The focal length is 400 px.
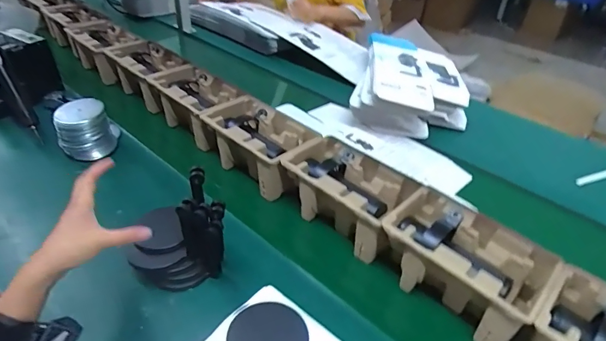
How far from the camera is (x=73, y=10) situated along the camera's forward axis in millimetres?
1341

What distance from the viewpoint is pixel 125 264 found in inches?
23.61

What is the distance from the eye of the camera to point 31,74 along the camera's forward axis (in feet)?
3.33

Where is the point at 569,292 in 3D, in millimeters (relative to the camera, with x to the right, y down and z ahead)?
(371, 170, 555)

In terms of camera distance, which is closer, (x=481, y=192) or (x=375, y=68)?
(x=481, y=192)

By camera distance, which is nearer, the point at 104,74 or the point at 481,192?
the point at 481,192

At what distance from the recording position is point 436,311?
607 millimetres

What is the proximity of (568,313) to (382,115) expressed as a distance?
59.7 centimetres

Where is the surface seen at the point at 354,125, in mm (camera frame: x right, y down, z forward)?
(131, -113, 1017)

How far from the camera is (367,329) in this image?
553 millimetres

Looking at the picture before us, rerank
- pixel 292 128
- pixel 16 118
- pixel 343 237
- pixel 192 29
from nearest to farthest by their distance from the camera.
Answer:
pixel 343 237 → pixel 292 128 → pixel 16 118 → pixel 192 29

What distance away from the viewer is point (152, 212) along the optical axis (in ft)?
2.16

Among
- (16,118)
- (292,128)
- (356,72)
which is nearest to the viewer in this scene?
(292,128)

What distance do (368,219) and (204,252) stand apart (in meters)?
0.25

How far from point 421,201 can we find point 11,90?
0.90 m

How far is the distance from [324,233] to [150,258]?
0.980ft

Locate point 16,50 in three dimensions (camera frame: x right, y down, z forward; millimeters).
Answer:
(-702, -295, 978)

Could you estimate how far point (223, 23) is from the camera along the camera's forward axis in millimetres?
1438

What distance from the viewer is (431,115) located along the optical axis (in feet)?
3.37

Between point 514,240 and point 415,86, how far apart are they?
52.7 centimetres

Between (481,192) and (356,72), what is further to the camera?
(356,72)

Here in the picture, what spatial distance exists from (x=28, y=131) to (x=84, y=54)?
0.32 metres

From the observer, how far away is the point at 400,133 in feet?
3.21
